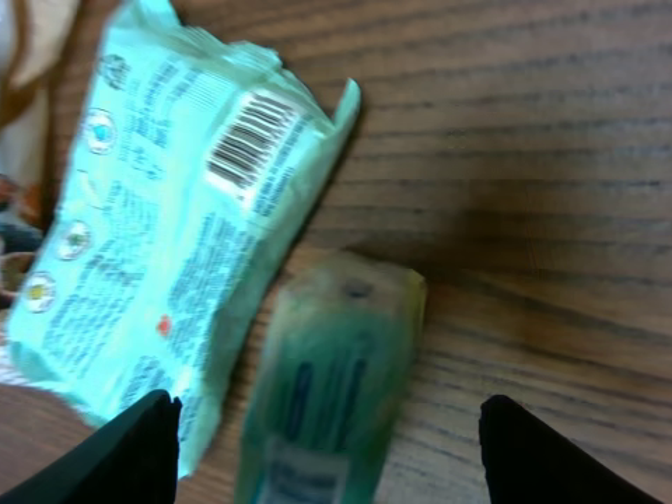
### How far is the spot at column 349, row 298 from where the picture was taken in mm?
79 millimetres

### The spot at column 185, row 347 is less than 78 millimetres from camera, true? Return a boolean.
False

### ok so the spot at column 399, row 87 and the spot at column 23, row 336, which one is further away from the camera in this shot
The spot at column 23, row 336

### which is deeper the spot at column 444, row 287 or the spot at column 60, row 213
The spot at column 60, row 213

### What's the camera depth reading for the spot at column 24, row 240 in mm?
158 millimetres

